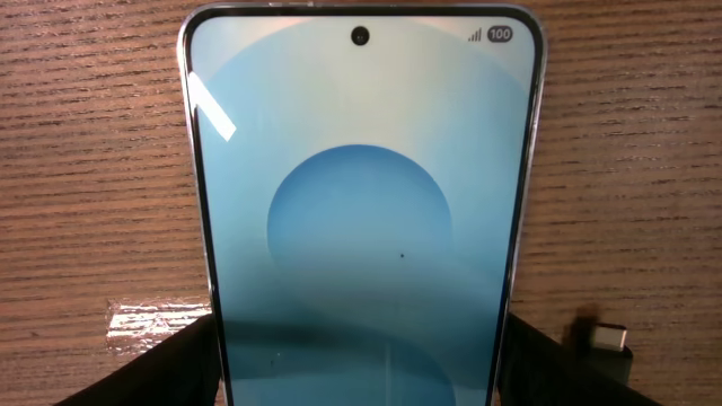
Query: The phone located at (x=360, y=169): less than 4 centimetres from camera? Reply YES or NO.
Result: NO
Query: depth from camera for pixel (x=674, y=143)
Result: 8.5 centimetres
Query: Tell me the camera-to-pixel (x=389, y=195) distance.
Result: 7.8 centimetres
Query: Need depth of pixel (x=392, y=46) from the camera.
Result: 7.0 centimetres
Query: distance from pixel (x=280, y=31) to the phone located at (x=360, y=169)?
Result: 3.1 centimetres
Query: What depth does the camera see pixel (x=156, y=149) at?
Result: 8.5 centimetres
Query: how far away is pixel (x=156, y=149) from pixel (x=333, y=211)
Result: 4.5 centimetres
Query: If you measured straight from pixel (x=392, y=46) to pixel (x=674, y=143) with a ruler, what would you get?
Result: 7.1 centimetres
